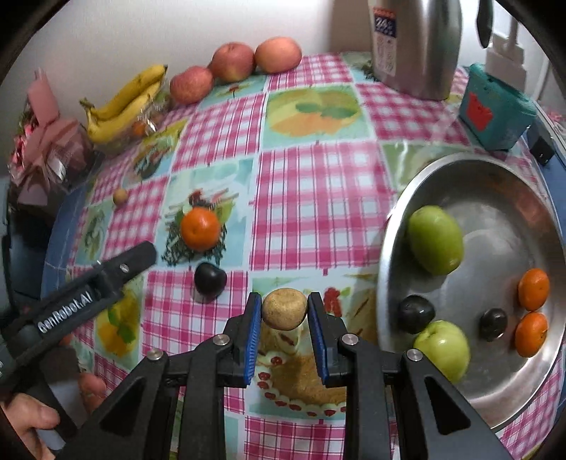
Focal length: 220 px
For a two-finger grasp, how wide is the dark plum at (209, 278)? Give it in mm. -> around 27 mm
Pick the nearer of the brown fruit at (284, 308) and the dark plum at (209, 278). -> the brown fruit
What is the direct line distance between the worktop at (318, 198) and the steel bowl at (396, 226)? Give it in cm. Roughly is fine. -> around 8 cm
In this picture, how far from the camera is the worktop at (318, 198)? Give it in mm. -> around 181 mm
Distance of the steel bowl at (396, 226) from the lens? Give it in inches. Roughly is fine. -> around 5 in
